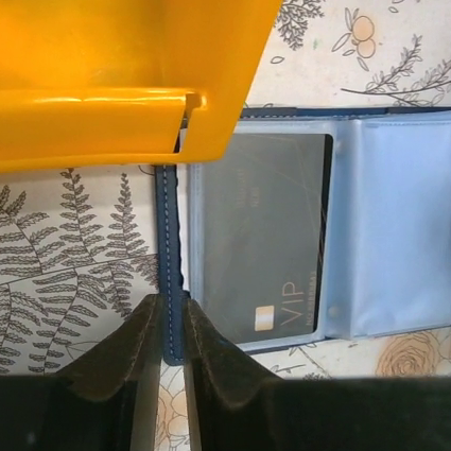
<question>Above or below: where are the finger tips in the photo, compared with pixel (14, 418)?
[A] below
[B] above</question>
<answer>[B]</answer>
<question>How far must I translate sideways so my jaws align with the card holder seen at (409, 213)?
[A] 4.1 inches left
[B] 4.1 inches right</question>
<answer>[B]</answer>
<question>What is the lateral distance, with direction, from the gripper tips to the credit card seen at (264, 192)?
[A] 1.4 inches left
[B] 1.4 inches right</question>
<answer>[B]</answer>
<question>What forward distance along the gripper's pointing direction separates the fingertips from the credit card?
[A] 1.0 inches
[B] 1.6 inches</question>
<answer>[B]</answer>
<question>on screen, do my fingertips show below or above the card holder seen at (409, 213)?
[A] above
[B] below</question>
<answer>[B]</answer>
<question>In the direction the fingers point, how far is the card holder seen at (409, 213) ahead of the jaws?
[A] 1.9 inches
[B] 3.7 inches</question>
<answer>[A]</answer>
